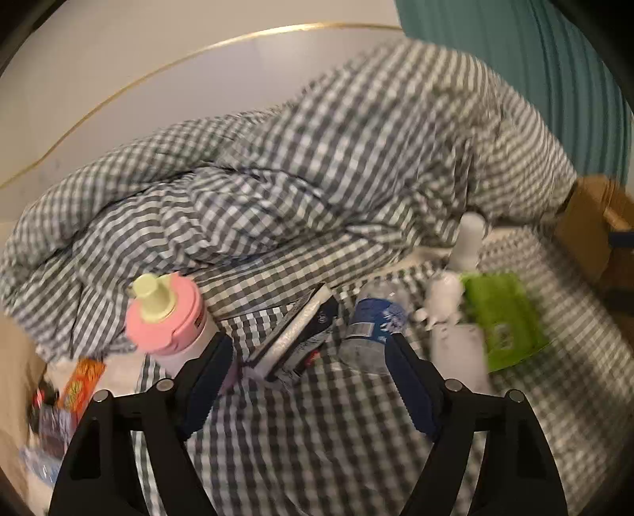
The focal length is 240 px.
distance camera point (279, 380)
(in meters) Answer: 0.238 m.
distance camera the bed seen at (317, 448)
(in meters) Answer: 0.186 m.
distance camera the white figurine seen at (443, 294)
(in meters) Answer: 0.255 m.
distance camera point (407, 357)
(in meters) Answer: 0.087 m.
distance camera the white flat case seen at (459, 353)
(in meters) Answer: 0.208 m.
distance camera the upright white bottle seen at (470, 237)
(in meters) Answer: 0.251 m.
